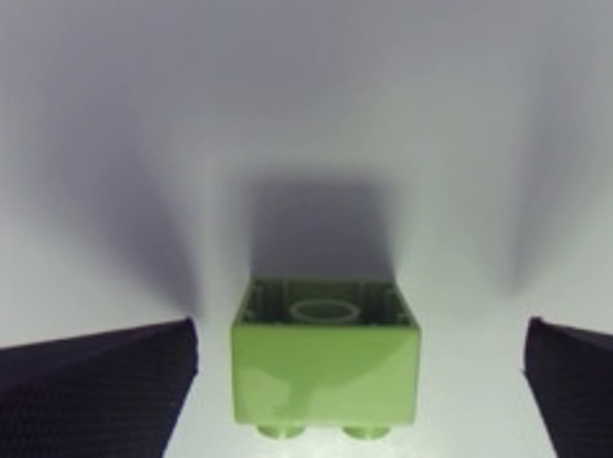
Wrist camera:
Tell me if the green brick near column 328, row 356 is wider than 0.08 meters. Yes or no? no
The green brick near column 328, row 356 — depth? It's roughly 3.6 inches from the lens.
